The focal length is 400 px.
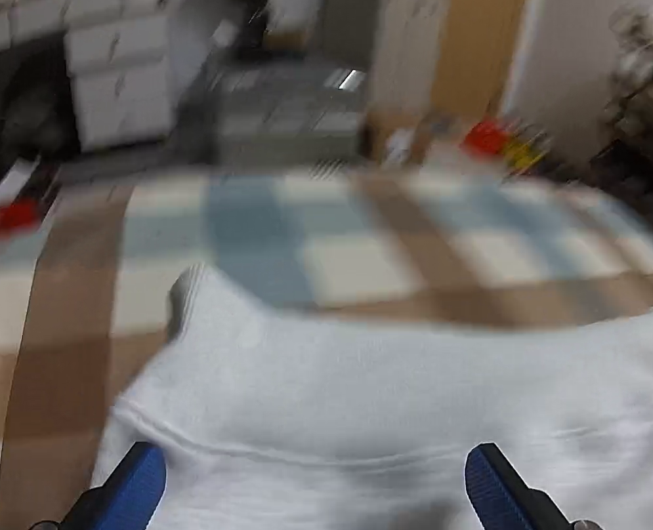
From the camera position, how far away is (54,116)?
1173 millimetres

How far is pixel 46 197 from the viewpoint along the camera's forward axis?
108.6 centimetres

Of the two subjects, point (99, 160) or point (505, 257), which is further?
point (99, 160)

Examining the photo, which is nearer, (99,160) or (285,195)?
(285,195)

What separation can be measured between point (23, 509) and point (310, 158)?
122.4cm

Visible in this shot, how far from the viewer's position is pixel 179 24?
139.5 cm

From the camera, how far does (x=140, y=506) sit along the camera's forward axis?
8.3 cm

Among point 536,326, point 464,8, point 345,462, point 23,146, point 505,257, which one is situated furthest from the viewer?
point 464,8

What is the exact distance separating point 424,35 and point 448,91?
718 mm

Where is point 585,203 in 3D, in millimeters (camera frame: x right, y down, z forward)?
(340, -97, 459)

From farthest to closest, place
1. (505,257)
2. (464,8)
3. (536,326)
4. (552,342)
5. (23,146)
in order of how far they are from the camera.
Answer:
(464,8) > (23,146) > (505,257) > (536,326) > (552,342)

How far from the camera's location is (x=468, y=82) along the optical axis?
1.951 m

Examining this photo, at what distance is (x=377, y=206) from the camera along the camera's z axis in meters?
0.361

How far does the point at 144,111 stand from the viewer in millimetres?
1246

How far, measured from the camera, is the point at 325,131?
1.222 m

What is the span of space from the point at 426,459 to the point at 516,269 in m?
0.223

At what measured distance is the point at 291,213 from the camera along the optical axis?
33.7 centimetres

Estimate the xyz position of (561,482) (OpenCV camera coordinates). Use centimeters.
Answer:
(10.5, 8.9, 13.7)

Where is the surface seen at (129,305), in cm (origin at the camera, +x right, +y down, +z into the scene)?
(-12.7, 2.2, 24.0)

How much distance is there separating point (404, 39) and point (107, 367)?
1468 millimetres

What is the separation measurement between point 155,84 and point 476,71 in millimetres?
1583

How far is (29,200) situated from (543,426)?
1382mm

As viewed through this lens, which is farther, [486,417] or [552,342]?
[552,342]
